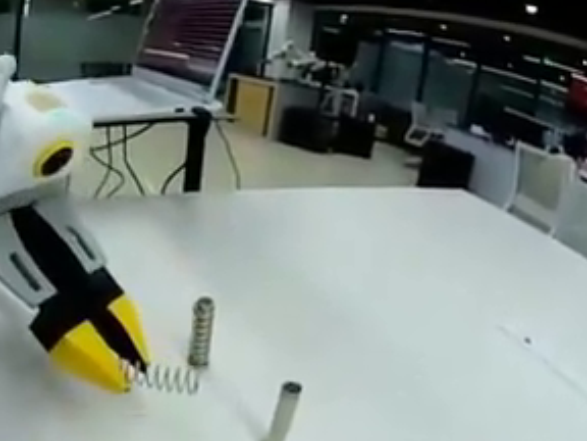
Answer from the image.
Camera-to-spot at x=298, y=319 range?

approx. 40.0cm

Tell me how far it is between the spot at x=361, y=115 and the spot at x=80, y=331.

approx. 533.6cm

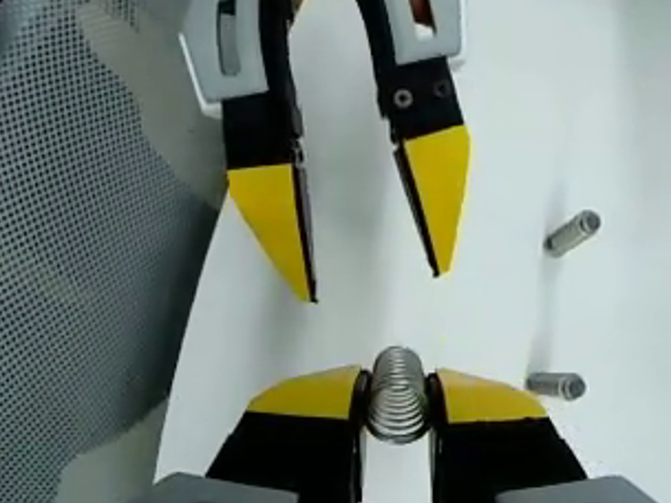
Camera-to-spot at x=193, y=468 range?

approx. 26.3cm

Tell me how far it is between the spot at x=458, y=298 and the spot at x=405, y=418.

approx. 18.6cm

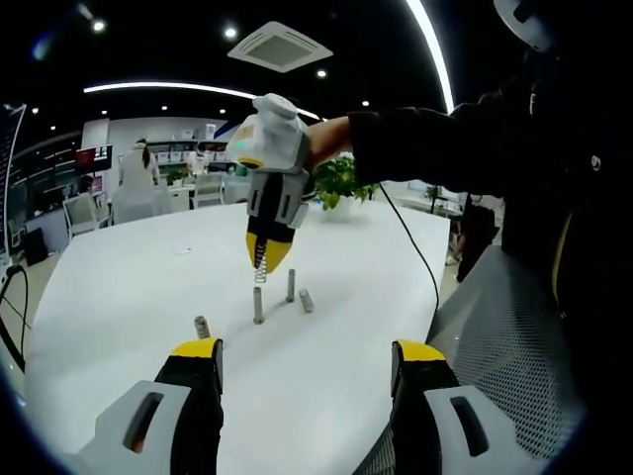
Camera-to-spot at x=232, y=349 range?

approx. 23.5cm

Tell me how far it is between the spot at x=428, y=355 and the spot at x=195, y=191.

approx. 320.6cm

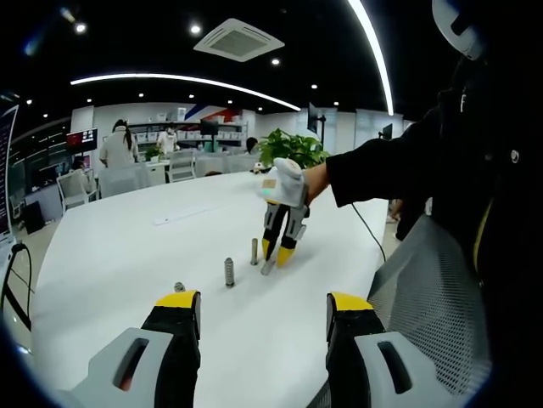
Camera-to-spot at x=224, y=110 range?

approx. 570.7cm

Tell me how far it is between the spot at x=271, y=231 and the spot at x=224, y=110.

approx. 672.8cm

